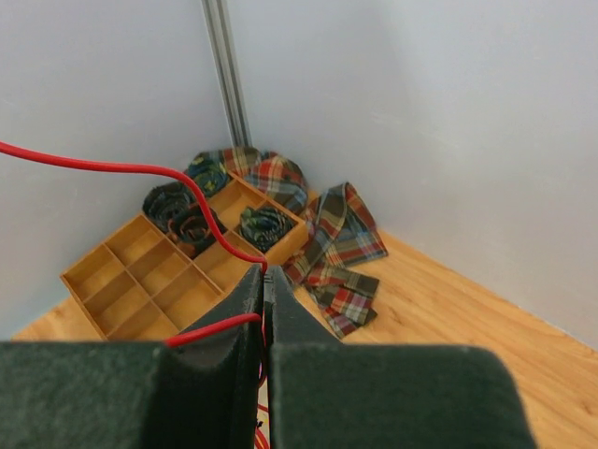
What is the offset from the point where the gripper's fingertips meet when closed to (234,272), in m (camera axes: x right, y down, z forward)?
(-0.101, 0.064, 0.541)

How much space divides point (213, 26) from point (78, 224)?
422 millimetres

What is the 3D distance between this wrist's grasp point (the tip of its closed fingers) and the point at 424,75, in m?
0.445

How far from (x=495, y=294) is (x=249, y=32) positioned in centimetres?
58.9

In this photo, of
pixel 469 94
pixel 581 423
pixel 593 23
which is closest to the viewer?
pixel 593 23

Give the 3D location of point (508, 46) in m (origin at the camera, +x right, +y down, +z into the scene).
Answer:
(0.217, -0.185, 0.421)

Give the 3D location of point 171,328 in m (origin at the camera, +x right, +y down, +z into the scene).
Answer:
(-0.201, 0.164, 0.624)

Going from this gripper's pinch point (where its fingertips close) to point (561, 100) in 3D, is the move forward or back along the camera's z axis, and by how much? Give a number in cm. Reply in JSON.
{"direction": "forward", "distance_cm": 26.9}

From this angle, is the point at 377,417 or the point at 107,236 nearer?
the point at 377,417

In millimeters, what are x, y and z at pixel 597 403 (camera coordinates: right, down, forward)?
(381, 229, 526)

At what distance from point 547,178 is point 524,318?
24.1cm

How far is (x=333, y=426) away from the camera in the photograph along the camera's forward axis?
3.0 cm

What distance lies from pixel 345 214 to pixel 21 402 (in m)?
0.718

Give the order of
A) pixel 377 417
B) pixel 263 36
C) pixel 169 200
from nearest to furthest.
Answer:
pixel 377 417
pixel 263 36
pixel 169 200

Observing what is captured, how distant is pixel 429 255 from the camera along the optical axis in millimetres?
701

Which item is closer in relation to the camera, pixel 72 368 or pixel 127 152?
pixel 72 368

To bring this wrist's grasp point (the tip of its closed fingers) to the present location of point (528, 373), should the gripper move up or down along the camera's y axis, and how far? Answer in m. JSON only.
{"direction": "down", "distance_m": 0.184}

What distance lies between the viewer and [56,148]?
1.990 ft

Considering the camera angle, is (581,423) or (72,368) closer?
(72,368)

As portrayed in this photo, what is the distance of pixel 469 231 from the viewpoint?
1.989 ft

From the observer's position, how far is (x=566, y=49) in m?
0.389

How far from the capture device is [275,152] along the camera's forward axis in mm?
801

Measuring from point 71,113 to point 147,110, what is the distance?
129mm

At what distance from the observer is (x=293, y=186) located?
2.473 ft

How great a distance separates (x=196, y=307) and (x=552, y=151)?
53.0 centimetres

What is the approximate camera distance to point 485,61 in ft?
1.464

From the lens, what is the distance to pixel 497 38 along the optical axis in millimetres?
424
